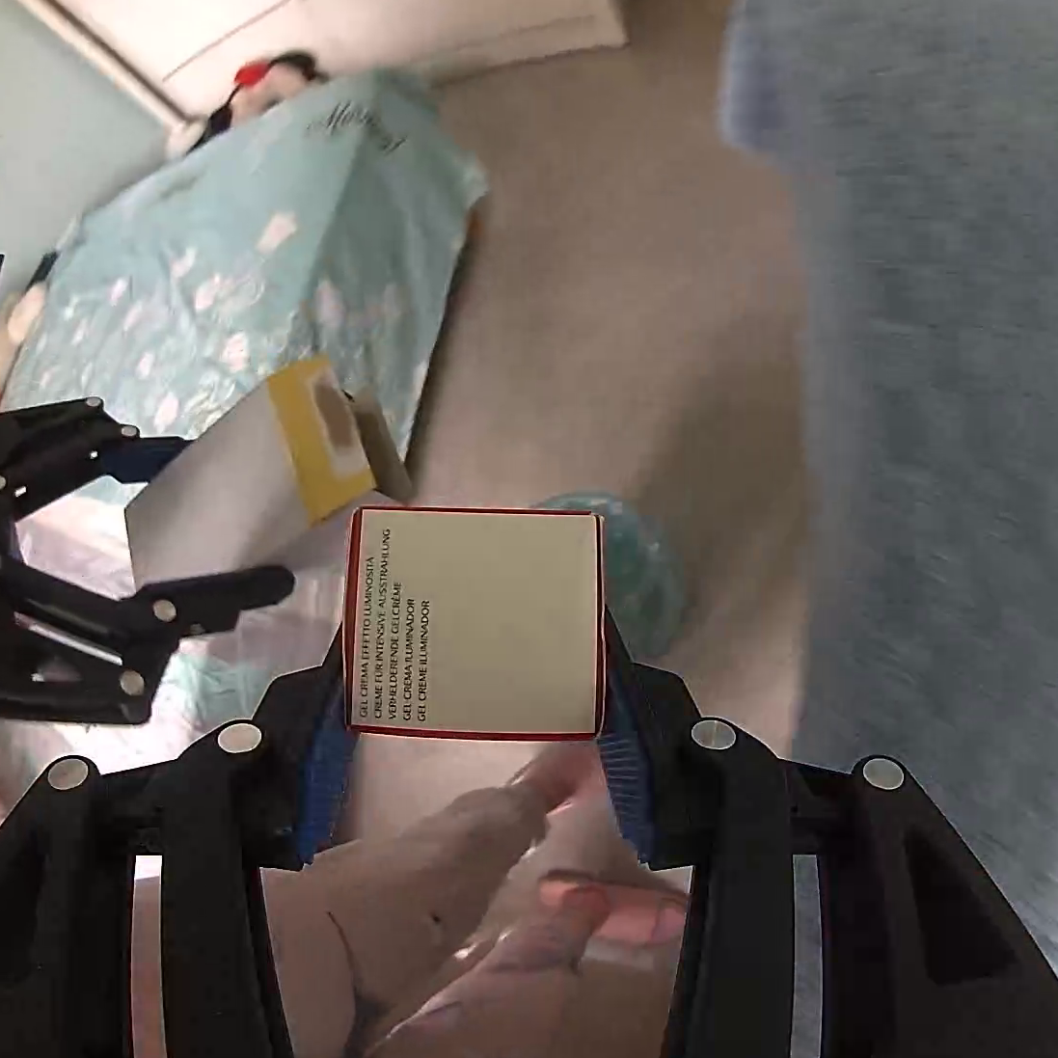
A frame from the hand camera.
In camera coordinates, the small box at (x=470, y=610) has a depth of 3.8 inches.
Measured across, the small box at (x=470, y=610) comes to 1.7 inches.
